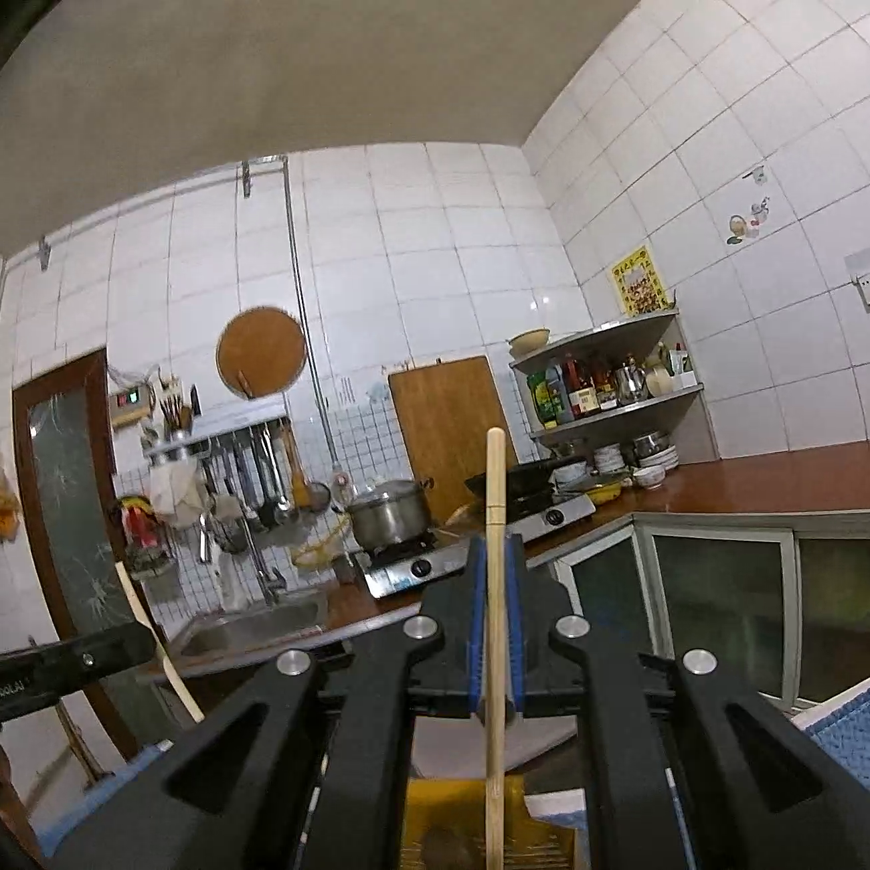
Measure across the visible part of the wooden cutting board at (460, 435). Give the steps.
Actual size ~ 42.5 cm
Edges: (406, 451), (506, 423)
Size in the image = sqrt((506 - 406)**2 + (451 - 423)**2) = 104 px
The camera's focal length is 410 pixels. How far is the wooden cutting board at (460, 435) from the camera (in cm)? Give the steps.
Distance from the camera = focal length * actual size / size in the image = 410 * 42.5 / 104 = 167.5 cm
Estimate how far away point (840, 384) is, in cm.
95.8
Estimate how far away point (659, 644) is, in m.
1.197
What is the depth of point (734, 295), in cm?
124.8
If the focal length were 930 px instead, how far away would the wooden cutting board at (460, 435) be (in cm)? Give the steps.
Distance from the camera = focal length * actual size / size in the image = 930 * 42.5 / 104 = 380.0 cm
